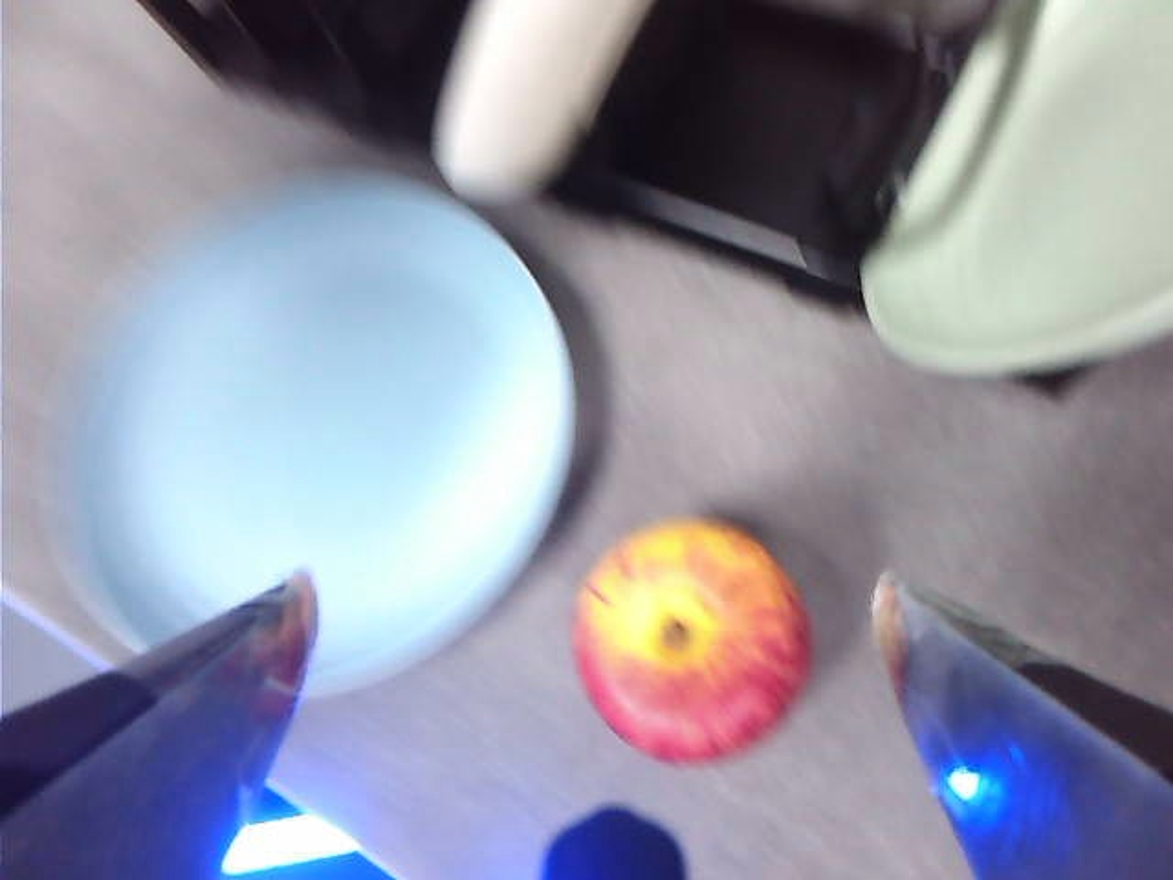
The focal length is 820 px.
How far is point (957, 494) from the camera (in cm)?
28.6
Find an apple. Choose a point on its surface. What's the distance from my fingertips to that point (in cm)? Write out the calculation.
Where the fingertips would meet: pixel (600, 596), depth ≈ 13.4 cm
Apple: pixel (695, 635), depth ≈ 22.9 cm
Forward = object depth - fingertip depth = 22.9 - 13.4 = 9.5 cm
Right of the fingertips ≈ 2.6 cm
Down from the fingertips ≈ 2.9 cm
Straight-line distance = sqrt(forward^2 + right^2 + down^2) = sqrt(9.5^2 + 2.6^2 + 2.9^2) = 10.3 cm
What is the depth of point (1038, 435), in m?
0.287
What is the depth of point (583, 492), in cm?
30.9
